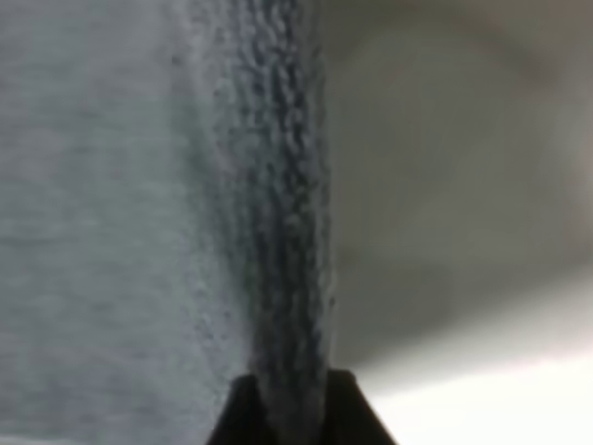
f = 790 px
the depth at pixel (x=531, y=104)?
Somewhere near 6.7 inches.
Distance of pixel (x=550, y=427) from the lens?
Close to 7.0 inches.
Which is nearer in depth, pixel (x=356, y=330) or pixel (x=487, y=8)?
Pixel (x=487, y=8).
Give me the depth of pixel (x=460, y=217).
I'd say 7.1 inches.
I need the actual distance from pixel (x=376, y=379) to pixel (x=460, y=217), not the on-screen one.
Best guess: 1.8 inches.
